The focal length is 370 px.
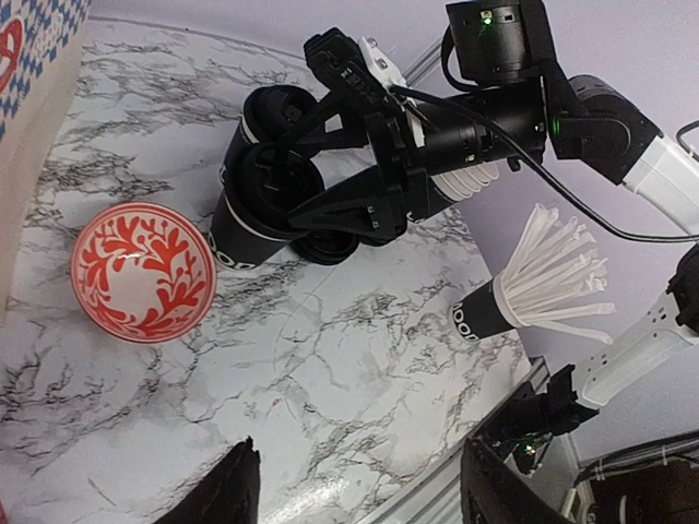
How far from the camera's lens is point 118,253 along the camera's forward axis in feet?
0.865

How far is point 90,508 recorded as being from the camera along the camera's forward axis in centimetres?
18.1

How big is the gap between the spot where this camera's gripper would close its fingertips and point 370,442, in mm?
298

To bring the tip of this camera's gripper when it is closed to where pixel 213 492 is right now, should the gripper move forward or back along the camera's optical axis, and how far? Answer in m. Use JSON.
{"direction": "back", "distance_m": 0.028}

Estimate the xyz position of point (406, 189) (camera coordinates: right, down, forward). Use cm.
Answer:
(3.3, -5.2, 23.3)

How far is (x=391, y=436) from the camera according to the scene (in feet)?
1.252

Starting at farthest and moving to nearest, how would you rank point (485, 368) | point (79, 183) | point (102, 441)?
point (485, 368), point (79, 183), point (102, 441)

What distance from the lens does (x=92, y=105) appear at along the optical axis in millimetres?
316

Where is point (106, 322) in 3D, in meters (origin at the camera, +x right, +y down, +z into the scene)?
(-0.175, 0.037, 0.216)

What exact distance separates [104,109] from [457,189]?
46.8 cm

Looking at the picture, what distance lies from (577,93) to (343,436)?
36.5 centimetres

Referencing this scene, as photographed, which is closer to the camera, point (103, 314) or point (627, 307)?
point (103, 314)

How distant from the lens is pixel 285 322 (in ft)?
1.203

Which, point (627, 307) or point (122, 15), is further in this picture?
point (627, 307)

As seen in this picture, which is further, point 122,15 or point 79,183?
point 122,15

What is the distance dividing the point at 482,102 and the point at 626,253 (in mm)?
539

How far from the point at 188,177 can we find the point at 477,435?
496 mm

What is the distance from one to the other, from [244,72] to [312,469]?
0.548 meters

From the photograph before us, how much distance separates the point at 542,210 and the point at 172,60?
53.5 centimetres

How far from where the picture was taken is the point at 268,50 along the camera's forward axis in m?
0.573

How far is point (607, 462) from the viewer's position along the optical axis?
0.577 meters

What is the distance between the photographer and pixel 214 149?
0.405 m

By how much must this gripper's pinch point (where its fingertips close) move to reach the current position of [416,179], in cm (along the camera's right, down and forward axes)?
(3.7, -11.0, 13.5)

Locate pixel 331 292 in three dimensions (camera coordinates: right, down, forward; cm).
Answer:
(-2.9, 2.6, 42.3)

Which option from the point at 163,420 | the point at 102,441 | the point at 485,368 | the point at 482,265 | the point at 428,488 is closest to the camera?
the point at 102,441

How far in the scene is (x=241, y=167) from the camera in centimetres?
25.9

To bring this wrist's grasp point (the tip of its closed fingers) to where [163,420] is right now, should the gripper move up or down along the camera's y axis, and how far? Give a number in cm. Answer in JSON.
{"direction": "down", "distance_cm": 6.8}
